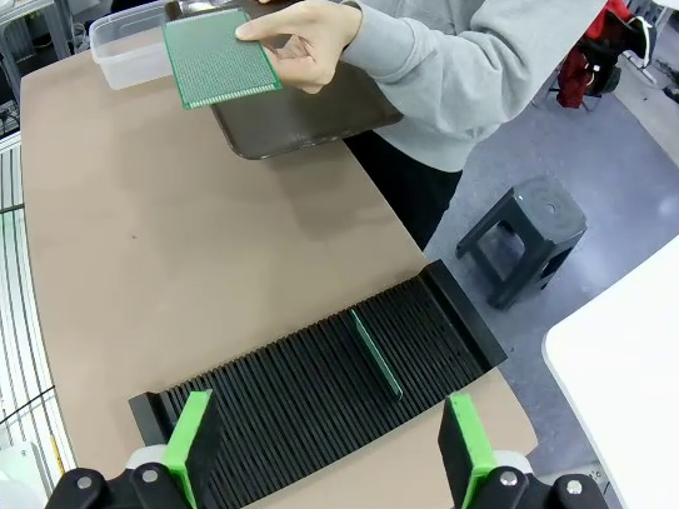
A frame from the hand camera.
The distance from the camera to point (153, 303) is 61.7 centimeters.
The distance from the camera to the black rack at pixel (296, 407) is 55.3 centimeters.
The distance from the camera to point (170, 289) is 63.2 centimeters.
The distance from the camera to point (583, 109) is 253.0 centimeters.
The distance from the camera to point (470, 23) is 54.0 centimeters.
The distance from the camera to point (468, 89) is 49.8 centimeters.
